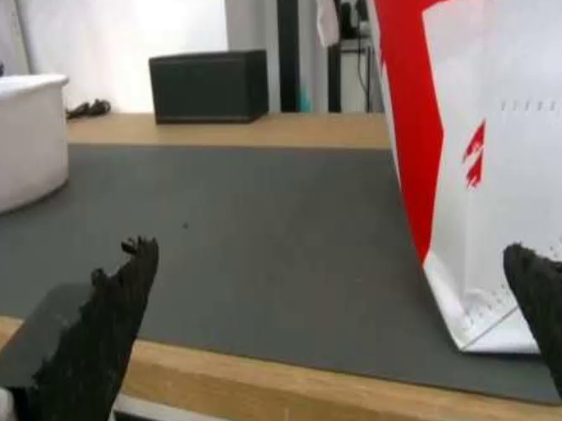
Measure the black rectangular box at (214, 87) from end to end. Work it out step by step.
True size ≈ 22.6 cm
Endpoints: (152, 91), (267, 85)
Size in pixels = √((267 − 152)² + (91 − 85)²) = 115 px
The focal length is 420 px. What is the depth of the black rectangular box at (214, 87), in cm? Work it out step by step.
Distance from the camera = focal length × true size / size in pixels = 420 × 22.6 / 115 = 82.5 cm
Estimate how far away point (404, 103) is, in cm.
23.8
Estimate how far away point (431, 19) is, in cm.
20.7
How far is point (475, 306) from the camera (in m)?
0.230
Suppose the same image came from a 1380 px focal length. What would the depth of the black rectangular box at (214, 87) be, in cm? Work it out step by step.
Distance from the camera = focal length × true size / size in pixels = 1380 × 22.6 / 115 = 271.2 cm
